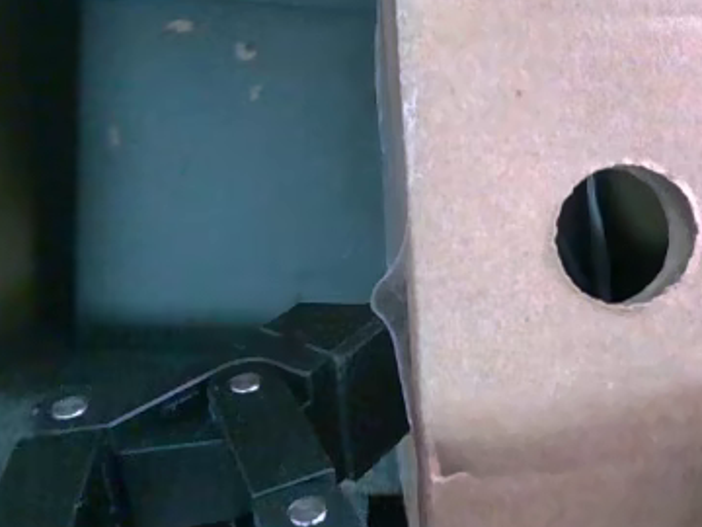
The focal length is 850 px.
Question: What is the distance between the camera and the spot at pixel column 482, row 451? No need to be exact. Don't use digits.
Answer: Five inches

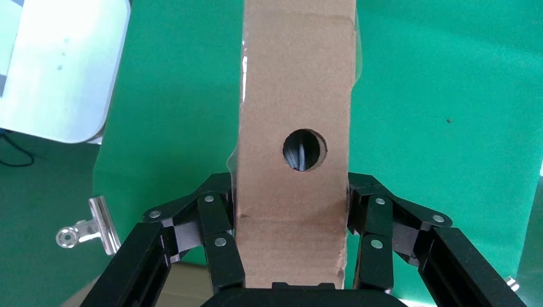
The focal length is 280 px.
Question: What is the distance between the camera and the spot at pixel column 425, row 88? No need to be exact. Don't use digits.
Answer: Sixteen inches

